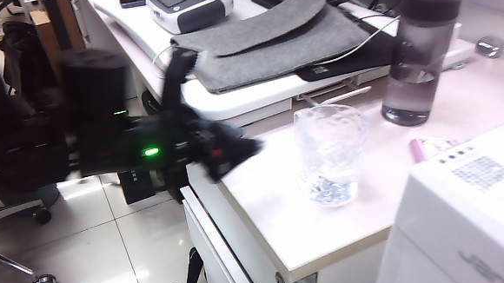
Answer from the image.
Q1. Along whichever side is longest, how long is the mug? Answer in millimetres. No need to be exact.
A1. 124 mm end to end.

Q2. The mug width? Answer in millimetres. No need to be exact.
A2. About 71 mm.

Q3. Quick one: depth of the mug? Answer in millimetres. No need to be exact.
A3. It's about 434 mm away.

